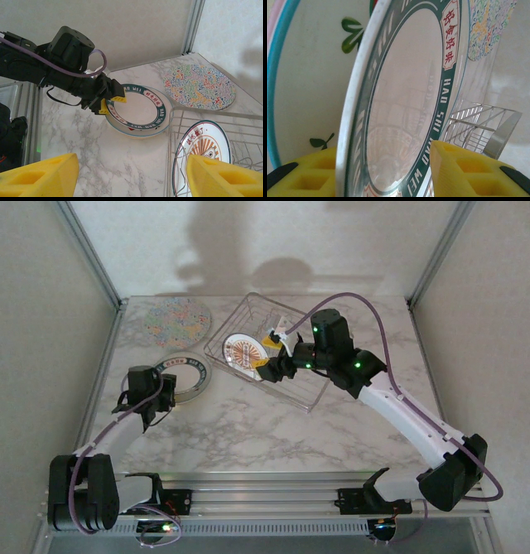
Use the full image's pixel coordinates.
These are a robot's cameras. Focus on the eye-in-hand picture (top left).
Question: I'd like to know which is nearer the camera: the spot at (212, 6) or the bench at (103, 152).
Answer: bench at (103, 152)

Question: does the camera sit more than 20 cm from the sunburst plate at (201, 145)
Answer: yes

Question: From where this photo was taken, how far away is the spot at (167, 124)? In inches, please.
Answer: 17.4

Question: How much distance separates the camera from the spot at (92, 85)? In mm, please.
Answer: 373

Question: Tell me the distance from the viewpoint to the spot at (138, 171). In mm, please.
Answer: 399

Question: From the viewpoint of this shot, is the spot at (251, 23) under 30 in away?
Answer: yes

